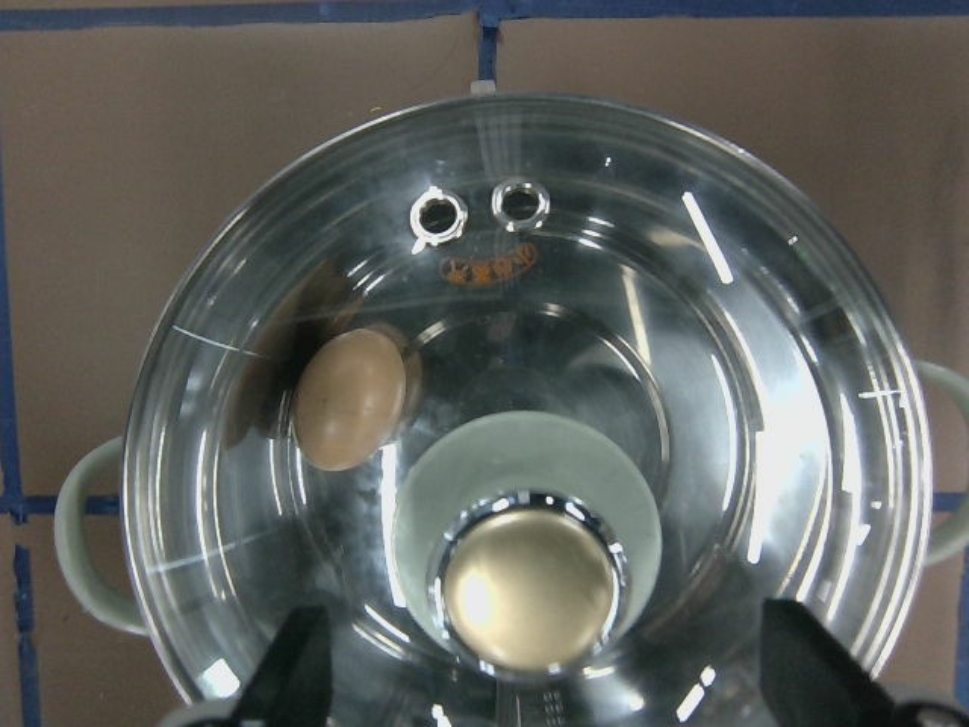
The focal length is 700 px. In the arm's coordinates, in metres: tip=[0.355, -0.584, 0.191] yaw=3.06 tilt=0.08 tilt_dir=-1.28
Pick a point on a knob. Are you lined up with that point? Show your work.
Knob: at (532, 588)
Where the gripper would land: (541, 621)
Error right in the picture ≈ -0.002 m
Error up in the picture ≈ 0.012 m
Picture right, in the arm's axes = (cos(yaw), sin(yaw)) = (cos(3.06), sin(3.06)) = (-0.997, 0.082)
Picture up, in the arm's axes = (-sin(yaw), cos(yaw)) = (-0.082, -0.997)
Move = error right × picture right + error up × picture up = -0.002 × (-0.997, 0.082) + 0.012 × (-0.082, -0.997) = (0.001, -0.012) m
Target = tip + move = (0.355, -0.584) + (0.001, -0.012) = (0.356, -0.596) m
Distance to move = √(0.001² + (-0.012)²) = 0.012 m
Lined up (within 0.02 m)? 0.012 < 0.02, so yes
